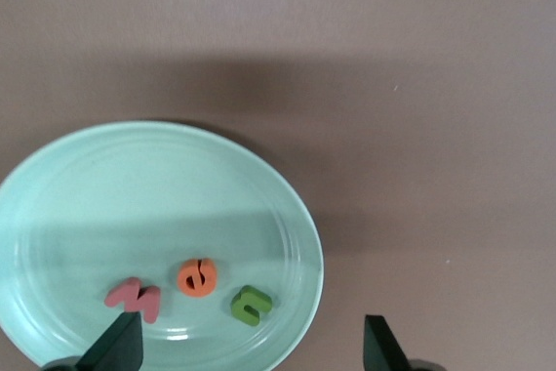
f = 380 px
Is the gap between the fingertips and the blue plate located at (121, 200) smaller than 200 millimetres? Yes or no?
yes
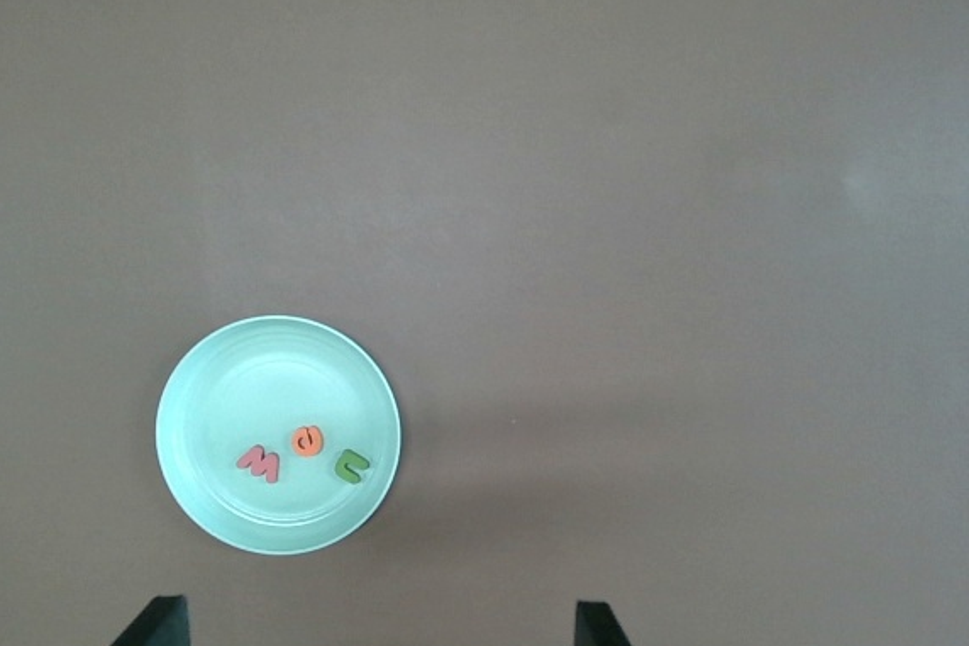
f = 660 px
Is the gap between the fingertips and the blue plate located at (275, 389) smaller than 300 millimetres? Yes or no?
no
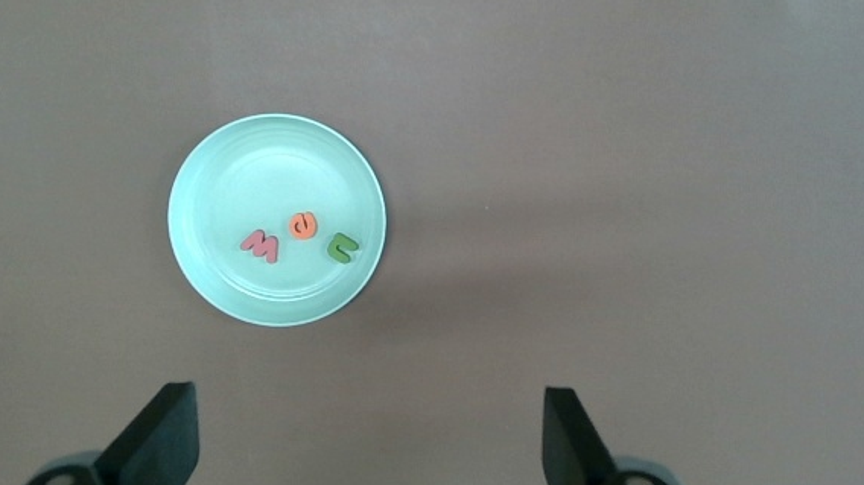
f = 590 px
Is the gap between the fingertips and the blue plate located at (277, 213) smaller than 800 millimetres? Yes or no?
yes
